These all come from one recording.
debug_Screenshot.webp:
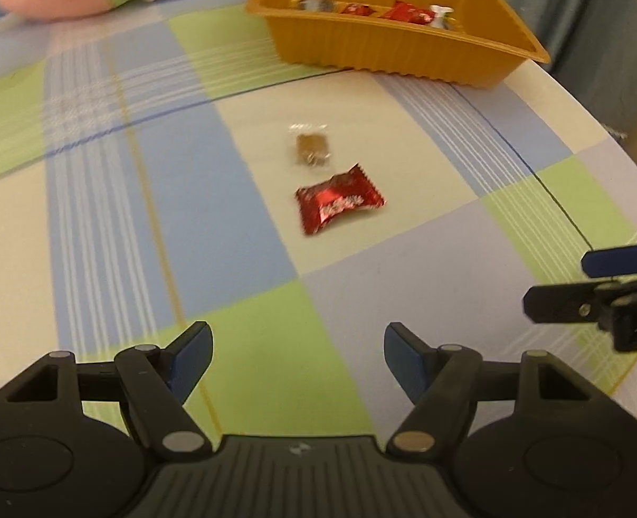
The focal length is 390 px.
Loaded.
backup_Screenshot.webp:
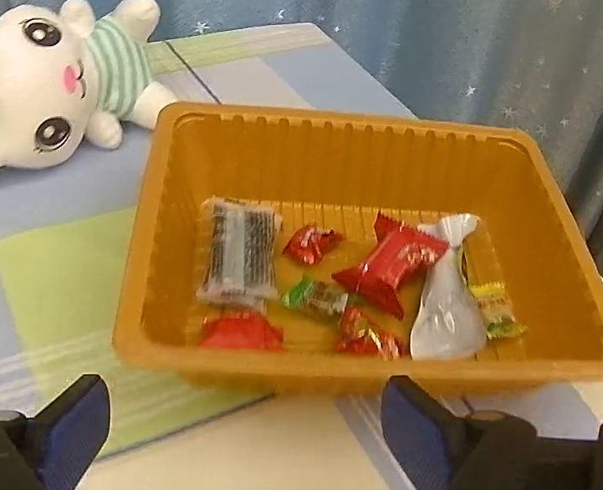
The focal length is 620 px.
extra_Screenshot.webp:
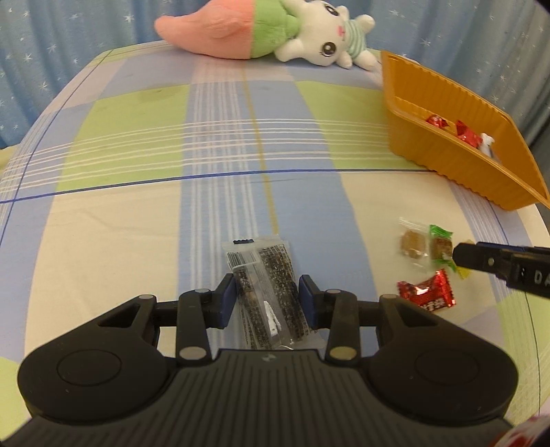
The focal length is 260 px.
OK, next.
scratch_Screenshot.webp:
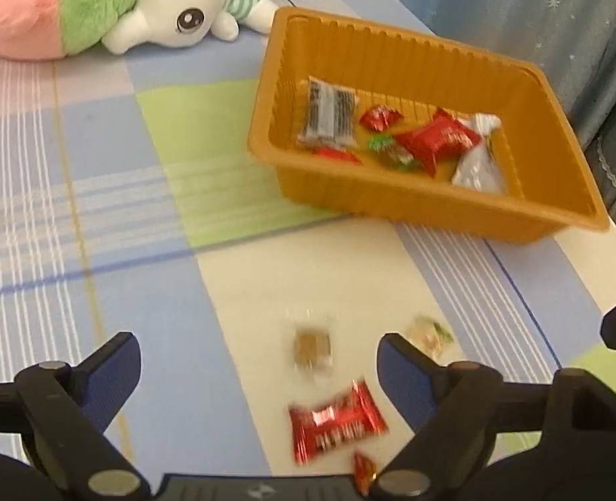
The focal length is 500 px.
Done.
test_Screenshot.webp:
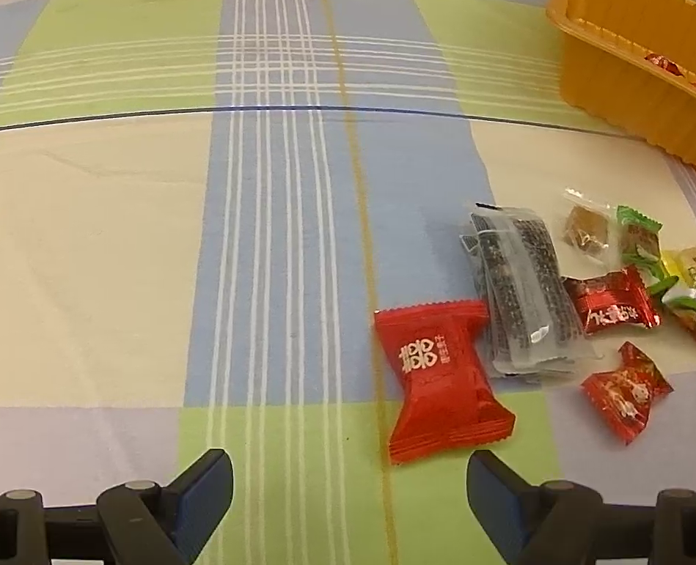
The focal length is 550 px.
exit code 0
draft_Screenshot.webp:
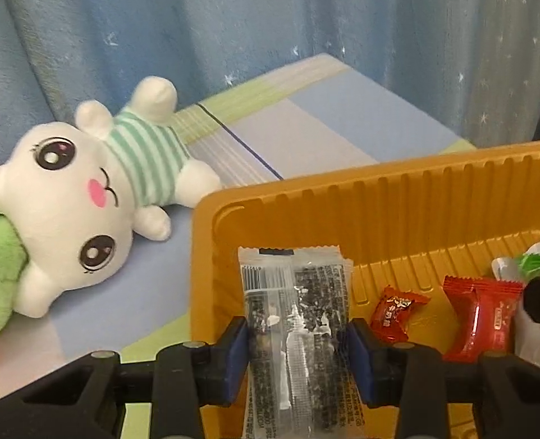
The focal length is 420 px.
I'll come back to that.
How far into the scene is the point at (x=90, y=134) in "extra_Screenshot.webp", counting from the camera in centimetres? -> 25.0 cm
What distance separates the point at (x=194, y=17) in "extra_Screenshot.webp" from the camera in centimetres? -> 29.6 cm
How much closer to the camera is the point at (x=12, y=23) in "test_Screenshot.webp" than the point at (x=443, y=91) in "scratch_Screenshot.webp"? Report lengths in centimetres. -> 11.6 cm
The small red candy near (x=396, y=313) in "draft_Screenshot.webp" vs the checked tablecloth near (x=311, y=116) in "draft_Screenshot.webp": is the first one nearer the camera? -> Yep
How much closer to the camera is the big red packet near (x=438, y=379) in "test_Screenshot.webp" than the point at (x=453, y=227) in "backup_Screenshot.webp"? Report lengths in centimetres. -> 22.2 cm
